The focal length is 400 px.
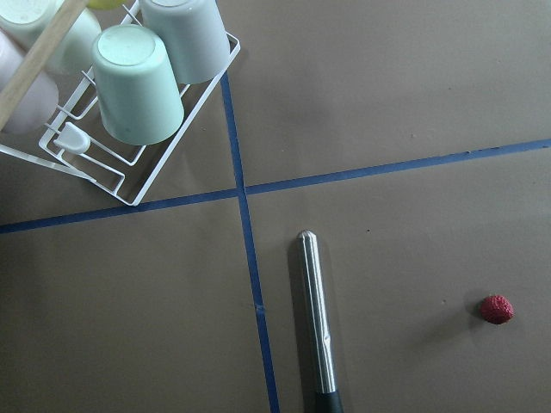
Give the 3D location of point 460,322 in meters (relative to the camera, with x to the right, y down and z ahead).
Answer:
(0.204, 0.126, 0.444)

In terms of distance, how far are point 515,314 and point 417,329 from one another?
0.111 metres

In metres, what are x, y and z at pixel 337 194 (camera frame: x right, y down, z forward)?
(0.070, -0.017, 0.456)

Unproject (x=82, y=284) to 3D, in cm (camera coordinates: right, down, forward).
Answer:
(-21.8, 8.5, 44.9)

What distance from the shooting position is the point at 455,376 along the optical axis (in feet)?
1.442

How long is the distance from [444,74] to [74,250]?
0.470 meters

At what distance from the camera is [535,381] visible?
43.8cm

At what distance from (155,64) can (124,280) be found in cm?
24.9

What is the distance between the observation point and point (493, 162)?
457mm

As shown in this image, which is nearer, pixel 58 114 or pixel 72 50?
pixel 72 50

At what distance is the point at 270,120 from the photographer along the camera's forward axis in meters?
0.463

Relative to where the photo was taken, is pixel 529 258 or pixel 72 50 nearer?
pixel 72 50

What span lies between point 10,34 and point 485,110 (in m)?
0.481

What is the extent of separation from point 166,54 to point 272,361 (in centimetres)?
32.8

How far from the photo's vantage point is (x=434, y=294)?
44.6cm

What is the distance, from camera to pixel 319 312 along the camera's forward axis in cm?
42.8

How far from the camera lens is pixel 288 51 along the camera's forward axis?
468mm

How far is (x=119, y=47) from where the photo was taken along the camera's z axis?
0.310 metres

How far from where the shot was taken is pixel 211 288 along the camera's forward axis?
449 millimetres

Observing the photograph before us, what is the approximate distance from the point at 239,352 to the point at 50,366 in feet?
0.692

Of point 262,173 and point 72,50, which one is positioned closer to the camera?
point 72,50
